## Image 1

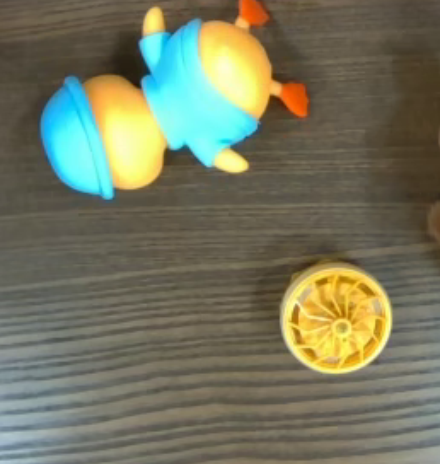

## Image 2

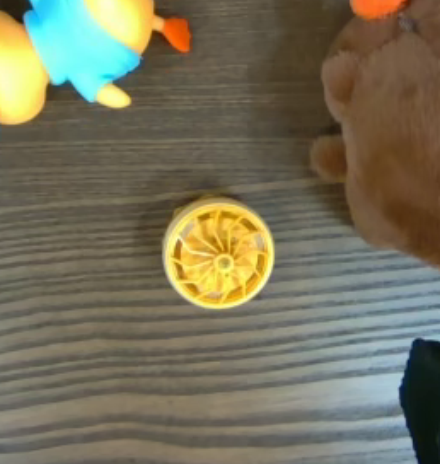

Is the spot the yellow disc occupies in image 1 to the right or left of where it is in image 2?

Right.

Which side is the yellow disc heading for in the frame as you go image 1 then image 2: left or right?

Left.

